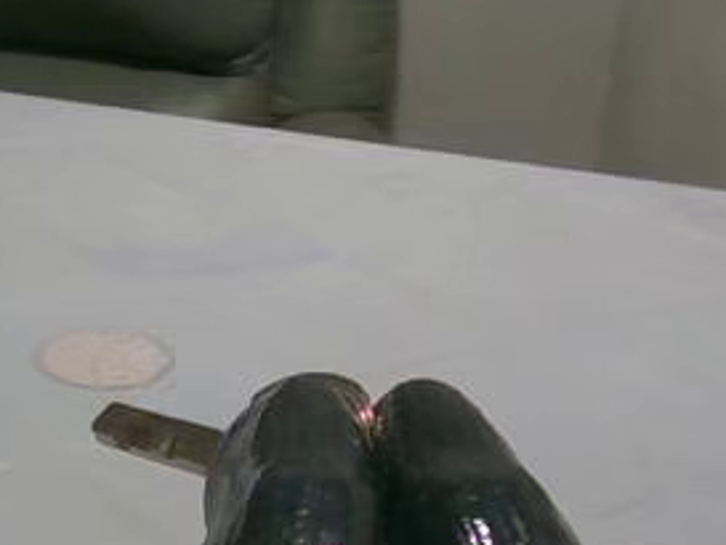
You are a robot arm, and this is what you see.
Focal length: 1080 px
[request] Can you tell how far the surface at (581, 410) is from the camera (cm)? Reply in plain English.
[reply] The surface at (581, 410) sits about 41.8 cm away.
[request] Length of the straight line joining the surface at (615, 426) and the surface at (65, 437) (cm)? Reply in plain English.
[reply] approx 20.1 cm
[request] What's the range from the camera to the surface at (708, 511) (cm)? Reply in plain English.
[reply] The camera is 36.1 cm from the surface at (708, 511).
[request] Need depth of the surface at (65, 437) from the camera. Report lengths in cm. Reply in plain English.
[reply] That's 34.5 cm.
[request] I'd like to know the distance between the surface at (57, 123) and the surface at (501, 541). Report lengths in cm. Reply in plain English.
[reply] Around 81.3 cm, point to point.
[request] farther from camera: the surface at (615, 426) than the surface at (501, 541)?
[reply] Yes
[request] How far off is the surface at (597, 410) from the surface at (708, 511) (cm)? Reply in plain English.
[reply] ~6.9 cm
